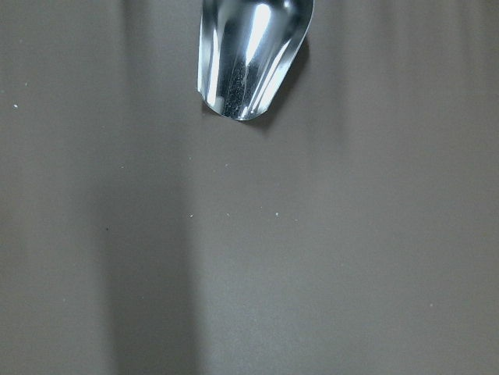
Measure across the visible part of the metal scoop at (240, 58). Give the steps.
Real span ~ 8.5 cm
Opposite edges: (198, 57), (293, 61)
Span in pixels = sqrt((293 - 198)**2 + (61 - 57)**2) = 95 px
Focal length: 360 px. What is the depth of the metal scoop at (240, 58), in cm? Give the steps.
Distance from the camera = focal length * real span / span in pixels = 360 * 8.5 / 95 = 32.2 cm
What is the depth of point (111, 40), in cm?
34.9
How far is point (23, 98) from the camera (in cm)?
35.0
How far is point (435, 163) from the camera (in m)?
0.35
